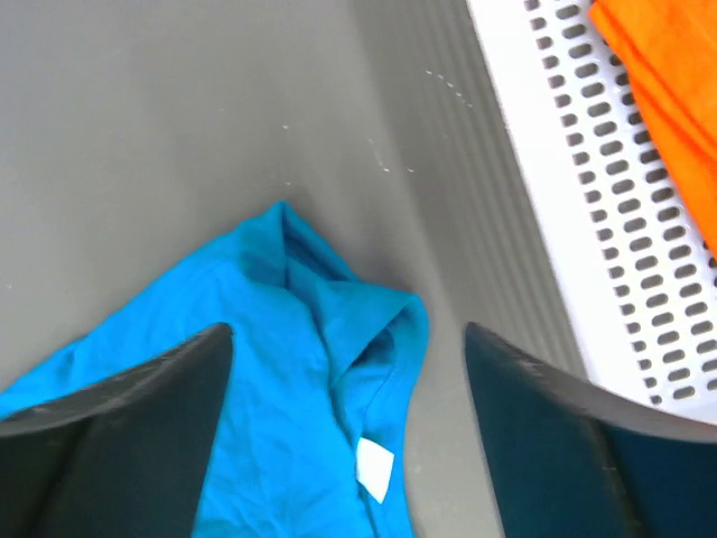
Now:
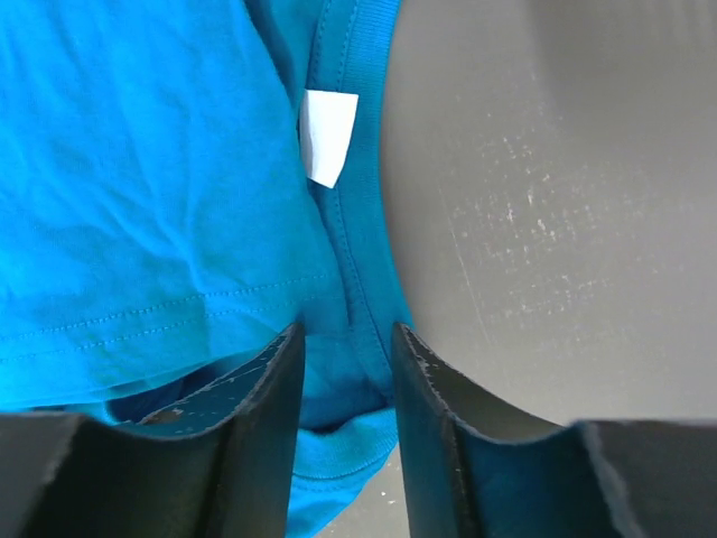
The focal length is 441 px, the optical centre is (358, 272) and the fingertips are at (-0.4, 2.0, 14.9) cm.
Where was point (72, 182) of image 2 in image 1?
[220, 494]
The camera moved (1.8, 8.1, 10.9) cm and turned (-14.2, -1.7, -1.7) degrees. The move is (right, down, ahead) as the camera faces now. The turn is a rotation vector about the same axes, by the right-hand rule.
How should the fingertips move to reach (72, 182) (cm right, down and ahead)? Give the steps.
In image 1: (220, 494)
Lens distortion: small
Corrected for the turn = (220, 494) rotated by (14.2, 1.7, 1.7) degrees = (241, 365)
Shift in y = 365 − 182 = 183 px
Pixels from centre = 365 − 272 = 93 px
Depth = (focal length × move down − pixels from centre × move ahead) ÷ shift = (441 × 8.1 − 93 × 10.9) ÷ 183 = (3572.1 − 1013.7) ÷ 183 = 2558.4 ÷ 183 = 14.0 cm
Right of the camera = (x − centre x) × depth ÷ focal length = (72 − 358) × 14.0 ÷ 441 = -9.1 cm
Down from the camera = (y − centre y) × depth ÷ focal length = (182 − 272) × 14.0 ÷ 441 = -2.9 cm
Offset = (right, down, depth) − fingertips = (-9.1, -2.9, 14.0) − (-0.4, 2.0, 14.9) = (-8.7, -4.9, -0.9) cm
Would closing now pinch that exact spot? no
